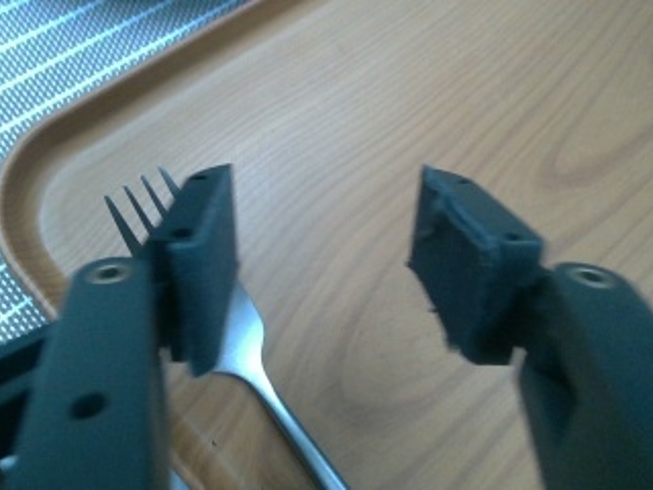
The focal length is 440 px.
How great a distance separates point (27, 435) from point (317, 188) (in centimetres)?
11.7

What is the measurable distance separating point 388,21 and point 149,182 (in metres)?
0.116

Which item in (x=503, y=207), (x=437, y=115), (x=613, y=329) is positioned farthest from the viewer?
(x=437, y=115)

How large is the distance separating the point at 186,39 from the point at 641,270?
192mm

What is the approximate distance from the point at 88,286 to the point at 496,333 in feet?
0.249

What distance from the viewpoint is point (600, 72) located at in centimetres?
20.7

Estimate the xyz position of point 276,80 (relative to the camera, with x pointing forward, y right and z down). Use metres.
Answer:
(0.159, -0.018, -0.059)

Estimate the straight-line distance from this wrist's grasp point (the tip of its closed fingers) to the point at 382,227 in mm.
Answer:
53

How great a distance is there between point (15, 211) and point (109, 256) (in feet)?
0.092

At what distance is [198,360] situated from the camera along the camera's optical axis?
0.284ft

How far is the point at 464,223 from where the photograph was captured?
0.089 meters

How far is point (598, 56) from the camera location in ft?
0.687

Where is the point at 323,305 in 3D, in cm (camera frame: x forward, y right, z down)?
(14.3, -0.1, 1.9)

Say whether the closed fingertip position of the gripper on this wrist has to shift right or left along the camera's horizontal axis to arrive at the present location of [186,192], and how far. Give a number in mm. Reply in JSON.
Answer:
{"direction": "left", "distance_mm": 28}

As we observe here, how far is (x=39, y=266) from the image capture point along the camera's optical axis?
0.119 meters

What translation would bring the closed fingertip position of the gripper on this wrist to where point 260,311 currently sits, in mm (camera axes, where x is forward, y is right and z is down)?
(29, -18, 25)

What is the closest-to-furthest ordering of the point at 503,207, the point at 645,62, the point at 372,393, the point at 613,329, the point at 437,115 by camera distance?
the point at 613,329, the point at 503,207, the point at 372,393, the point at 437,115, the point at 645,62

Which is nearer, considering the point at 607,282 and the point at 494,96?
the point at 607,282

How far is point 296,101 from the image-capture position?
0.160m

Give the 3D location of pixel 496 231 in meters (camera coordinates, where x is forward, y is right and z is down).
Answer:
(0.083, 0.031, -0.002)

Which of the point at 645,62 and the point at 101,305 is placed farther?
the point at 645,62

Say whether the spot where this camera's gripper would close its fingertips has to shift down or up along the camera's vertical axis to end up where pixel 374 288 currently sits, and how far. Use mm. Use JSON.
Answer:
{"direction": "down", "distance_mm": 19}

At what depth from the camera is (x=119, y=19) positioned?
15.3 cm

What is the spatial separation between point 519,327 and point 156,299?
0.069 metres

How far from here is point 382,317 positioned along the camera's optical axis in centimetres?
14.8

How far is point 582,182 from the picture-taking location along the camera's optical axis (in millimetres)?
187

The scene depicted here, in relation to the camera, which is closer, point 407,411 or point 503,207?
point 503,207
